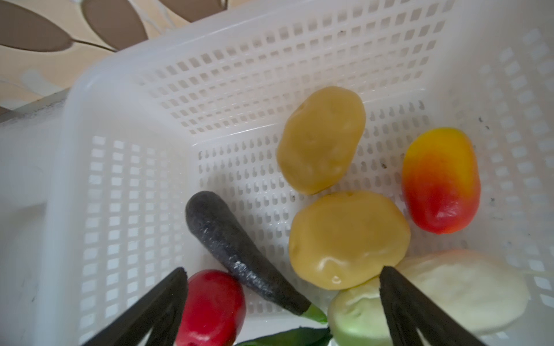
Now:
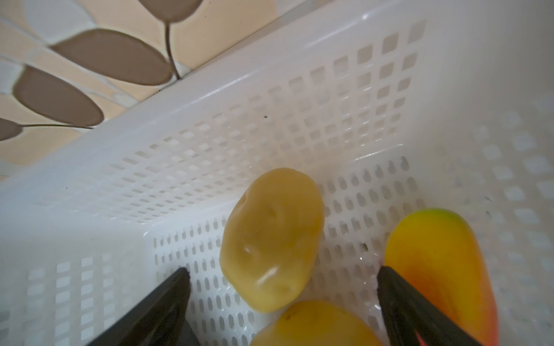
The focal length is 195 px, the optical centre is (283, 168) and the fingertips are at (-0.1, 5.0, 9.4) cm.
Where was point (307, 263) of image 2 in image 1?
[349, 157]
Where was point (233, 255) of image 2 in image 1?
[292, 146]
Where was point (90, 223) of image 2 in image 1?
[158, 118]
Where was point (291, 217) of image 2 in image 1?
[341, 121]
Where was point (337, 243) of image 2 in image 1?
[362, 160]
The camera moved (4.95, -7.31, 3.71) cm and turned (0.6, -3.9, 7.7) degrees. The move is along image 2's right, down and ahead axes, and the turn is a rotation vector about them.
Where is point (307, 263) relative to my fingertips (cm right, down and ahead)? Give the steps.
Match in image 1: (349, 157)
Lens distortion: small
Without the rotation = (349, 157) rotated by (-0.6, 3.9, -7.7) degrees = (362, 149)
Disparity in y = 149 - 263 = -114 px
Pixels from centre = 149 - 168 = -19 px
Depth = (focal length * move down - pixels from centre * move ahead) / disparity = (195 * (-7.31) - (-19) * 3.71) / (-114) = (-1425.45 - (-70.49)) / (-114) = -1354.96 / (-114) = 11.9 cm
Right of the camera ≈ 1.4 cm
Down from the camera ≈ 5.4 cm
Offset = (right, down, depth) - fingertips = (1.4, 5.4, 11.9) - (-0.1, 5.0, 9.4) = (1.5, 0.4, 2.5) cm
If I closed now, would that point be between the fingertips? no
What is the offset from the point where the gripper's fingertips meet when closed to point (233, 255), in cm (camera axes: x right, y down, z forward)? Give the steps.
Match in image 1: (292, 146)
Lens distortion: small
Without the rotation = (292, 146) rotated by (-0.6, 3.9, -7.7) degrees = (302, 146)
Disparity in y = 146 - 255 = -109 px
Pixels from centre = 146 - 168 = -22 px
Depth = (focal length * move down - pixels from centre * move ahead) / disparity = (195 * (-7.31) - (-22) * 3.71) / (-109) = (-1425.45 - (-81.62)) / (-109) = -1343.83 / (-109) = 12.3 cm
Right of the camera ≈ -3.2 cm
Down from the camera ≈ 5.2 cm
Offset = (right, down, depth) - fingertips = (-3.2, 5.2, 12.3) - (-0.1, 5.0, 9.4) = (-3.1, 0.2, 2.9) cm
If I closed now, would that point be between the fingertips? no
